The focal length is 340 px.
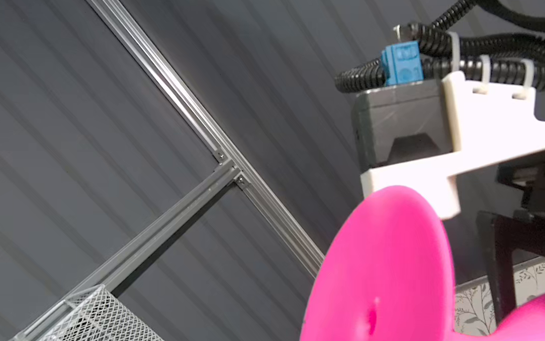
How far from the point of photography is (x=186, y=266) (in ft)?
1.952

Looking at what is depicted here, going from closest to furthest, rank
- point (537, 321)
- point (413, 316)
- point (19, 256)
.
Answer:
point (413, 316) → point (537, 321) → point (19, 256)

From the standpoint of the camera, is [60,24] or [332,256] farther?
[60,24]

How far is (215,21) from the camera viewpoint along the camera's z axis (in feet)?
2.163

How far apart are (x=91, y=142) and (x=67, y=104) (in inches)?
2.40

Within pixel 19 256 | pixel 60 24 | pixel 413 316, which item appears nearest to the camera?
pixel 413 316

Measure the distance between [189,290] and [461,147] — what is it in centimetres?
54.7

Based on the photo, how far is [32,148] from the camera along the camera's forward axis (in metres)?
0.535

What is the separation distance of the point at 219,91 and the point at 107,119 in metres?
0.196

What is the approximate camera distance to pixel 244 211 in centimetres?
73.8

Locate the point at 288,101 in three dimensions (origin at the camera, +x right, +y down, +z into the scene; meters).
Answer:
(0.037, -0.120, 0.661)

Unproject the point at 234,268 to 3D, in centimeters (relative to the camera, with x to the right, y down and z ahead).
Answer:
(-6.5, 17.4, 65.4)

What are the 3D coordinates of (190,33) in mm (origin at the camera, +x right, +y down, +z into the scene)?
(-139, -232, 692)

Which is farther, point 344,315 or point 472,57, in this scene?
point 472,57

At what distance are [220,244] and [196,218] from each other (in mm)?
63

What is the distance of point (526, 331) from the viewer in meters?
0.093

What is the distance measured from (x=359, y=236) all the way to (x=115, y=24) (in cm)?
74.0

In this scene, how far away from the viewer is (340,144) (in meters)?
0.650

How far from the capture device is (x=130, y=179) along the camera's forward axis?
60.6cm

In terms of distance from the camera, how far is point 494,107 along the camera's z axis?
0.110 metres

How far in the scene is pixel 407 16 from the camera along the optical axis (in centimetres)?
50.9

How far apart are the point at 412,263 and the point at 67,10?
75.9 cm

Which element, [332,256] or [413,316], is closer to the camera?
[413,316]
